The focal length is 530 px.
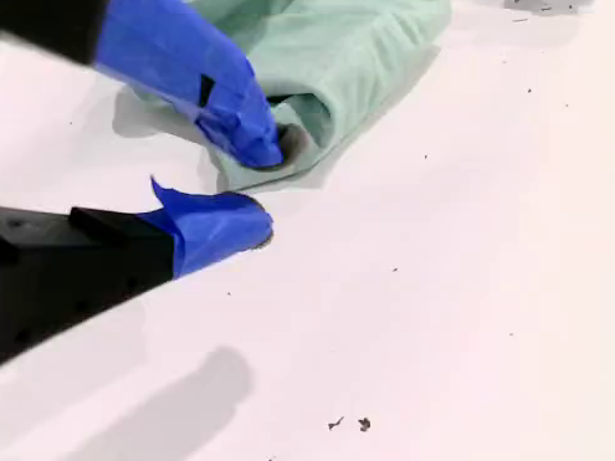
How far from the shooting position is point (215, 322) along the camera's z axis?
0.16 m

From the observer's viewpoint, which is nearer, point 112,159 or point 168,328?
point 168,328

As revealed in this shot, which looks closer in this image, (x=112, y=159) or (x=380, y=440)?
(x=380, y=440)

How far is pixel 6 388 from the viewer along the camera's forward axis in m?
0.14

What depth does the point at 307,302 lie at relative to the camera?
0.531 ft

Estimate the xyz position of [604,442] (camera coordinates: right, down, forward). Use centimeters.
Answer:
(7.1, 5.6, 13.0)

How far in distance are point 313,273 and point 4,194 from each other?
12.1cm

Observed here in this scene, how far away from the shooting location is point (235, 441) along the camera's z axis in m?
0.13

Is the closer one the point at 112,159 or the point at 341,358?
the point at 341,358

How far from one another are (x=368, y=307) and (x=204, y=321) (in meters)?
0.05

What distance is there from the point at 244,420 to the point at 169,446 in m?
0.02

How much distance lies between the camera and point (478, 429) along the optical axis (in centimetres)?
13.2

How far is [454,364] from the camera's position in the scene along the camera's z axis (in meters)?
0.15

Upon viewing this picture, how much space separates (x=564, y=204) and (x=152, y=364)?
155 millimetres

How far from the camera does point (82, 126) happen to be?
24.4 centimetres

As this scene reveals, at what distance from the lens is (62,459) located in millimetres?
130

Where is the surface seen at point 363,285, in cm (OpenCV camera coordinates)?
(1.8, 1.9, 16.7)

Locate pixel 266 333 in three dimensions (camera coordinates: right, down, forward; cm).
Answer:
(-1.2, 3.2, 15.4)

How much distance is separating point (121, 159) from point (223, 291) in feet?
0.30

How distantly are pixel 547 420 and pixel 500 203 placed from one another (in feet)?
0.30

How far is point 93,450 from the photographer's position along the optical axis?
131 mm
